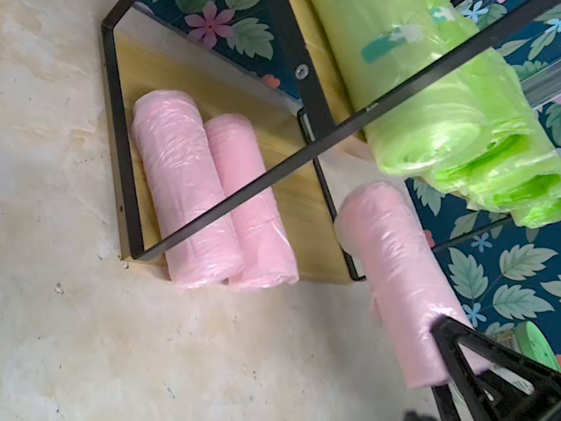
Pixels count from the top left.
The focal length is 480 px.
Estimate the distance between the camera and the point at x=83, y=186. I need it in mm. 322 mm
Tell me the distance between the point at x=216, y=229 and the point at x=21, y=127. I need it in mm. 149 mm
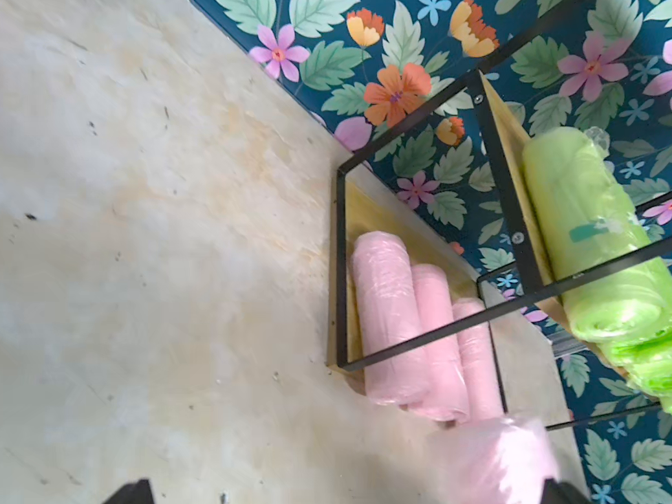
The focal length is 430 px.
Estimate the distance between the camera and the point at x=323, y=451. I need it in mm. 311 mm
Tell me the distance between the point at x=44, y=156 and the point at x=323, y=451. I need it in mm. 248 mm
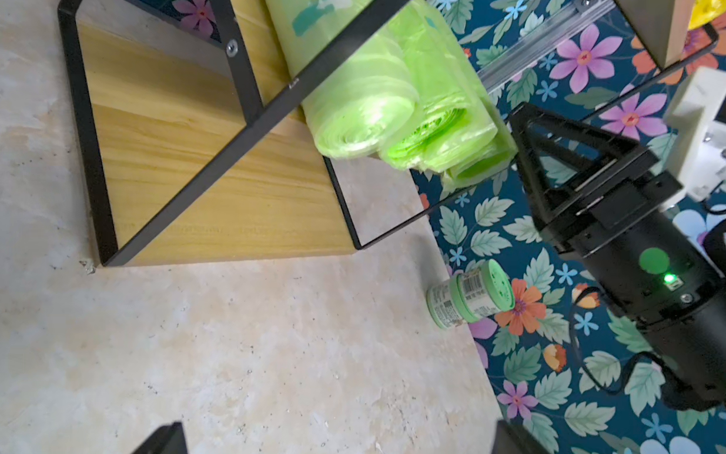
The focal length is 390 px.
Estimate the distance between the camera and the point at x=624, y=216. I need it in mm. 228 mm
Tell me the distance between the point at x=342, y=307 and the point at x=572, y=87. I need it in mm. 549 mm
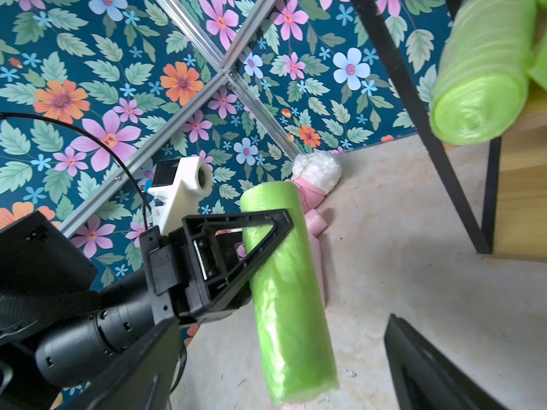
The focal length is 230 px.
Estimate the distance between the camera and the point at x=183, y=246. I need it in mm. 149 mm
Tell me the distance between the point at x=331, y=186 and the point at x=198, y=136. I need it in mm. 425 mm
